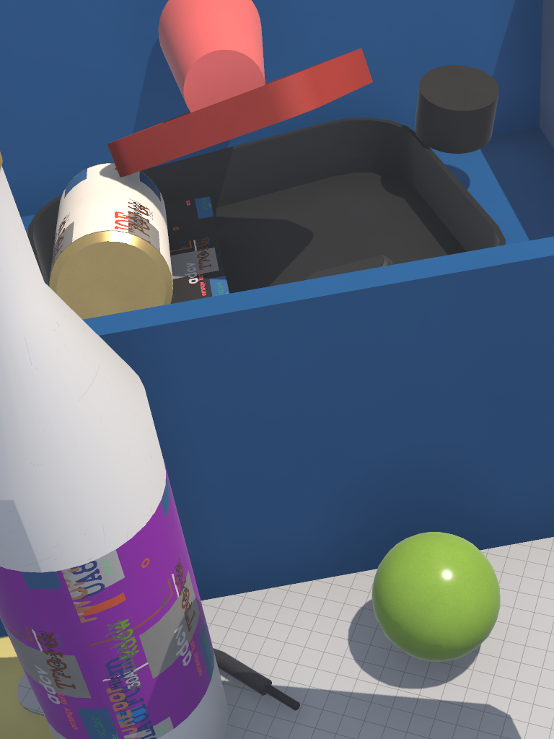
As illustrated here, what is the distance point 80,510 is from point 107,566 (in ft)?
0.10

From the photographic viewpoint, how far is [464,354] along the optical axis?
48.5cm

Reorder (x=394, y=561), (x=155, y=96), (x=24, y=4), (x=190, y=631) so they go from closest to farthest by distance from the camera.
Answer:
(x=190, y=631) → (x=394, y=561) → (x=24, y=4) → (x=155, y=96)

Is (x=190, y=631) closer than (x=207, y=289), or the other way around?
(x=190, y=631)

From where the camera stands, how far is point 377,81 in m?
0.82

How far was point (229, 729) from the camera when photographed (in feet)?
1.66

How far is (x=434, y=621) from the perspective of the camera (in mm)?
486

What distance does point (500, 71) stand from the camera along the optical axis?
832mm

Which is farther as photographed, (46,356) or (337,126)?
(337,126)

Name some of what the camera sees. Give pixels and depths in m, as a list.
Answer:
- can [111, 244]: 0.603 m
- plug [252, 678]: 0.517 m

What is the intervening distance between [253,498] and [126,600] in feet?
0.41

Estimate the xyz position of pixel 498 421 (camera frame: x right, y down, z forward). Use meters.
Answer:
(0.099, 0.023, 0.513)

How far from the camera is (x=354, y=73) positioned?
661mm

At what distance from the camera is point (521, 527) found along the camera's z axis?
0.56 metres

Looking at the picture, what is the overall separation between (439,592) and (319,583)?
9.1cm

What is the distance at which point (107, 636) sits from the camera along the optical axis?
1.366 ft

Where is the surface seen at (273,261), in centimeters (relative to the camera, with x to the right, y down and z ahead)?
(-0.3, -7.2, 76.8)
